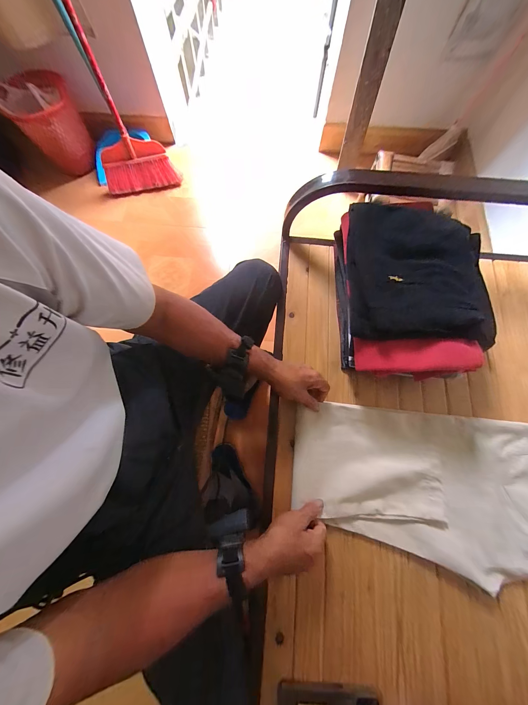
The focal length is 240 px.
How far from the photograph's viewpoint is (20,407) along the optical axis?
0.18 meters

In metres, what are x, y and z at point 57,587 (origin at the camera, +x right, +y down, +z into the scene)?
(-0.277, 0.314, 0.318)

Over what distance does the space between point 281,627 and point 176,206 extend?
4.600ft

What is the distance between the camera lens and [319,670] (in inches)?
15.20

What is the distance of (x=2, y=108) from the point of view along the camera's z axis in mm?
850

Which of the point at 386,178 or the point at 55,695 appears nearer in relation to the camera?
the point at 55,695

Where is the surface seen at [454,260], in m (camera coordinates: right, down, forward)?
(0.350, -0.168, 0.436)

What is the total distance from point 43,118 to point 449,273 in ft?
4.79

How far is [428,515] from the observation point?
424 mm

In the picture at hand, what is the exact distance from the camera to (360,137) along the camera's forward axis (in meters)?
1.01

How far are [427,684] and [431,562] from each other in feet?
0.54

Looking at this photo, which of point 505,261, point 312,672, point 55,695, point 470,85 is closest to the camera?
point 55,695

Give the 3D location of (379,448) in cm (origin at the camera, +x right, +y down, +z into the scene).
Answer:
(22.3, 18.6, 45.8)

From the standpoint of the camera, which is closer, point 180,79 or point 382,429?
point 382,429

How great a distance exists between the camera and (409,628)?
40.3cm

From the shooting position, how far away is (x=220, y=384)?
43.5 cm

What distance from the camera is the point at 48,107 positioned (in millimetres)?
894

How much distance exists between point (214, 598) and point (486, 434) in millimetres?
543

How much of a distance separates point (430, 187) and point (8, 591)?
77.8cm

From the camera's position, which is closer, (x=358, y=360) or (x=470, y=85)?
(x=358, y=360)

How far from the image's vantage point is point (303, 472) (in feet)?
1.44

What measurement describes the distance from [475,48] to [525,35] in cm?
14.8

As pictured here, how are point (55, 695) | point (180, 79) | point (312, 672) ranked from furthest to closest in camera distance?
point (180, 79), point (312, 672), point (55, 695)
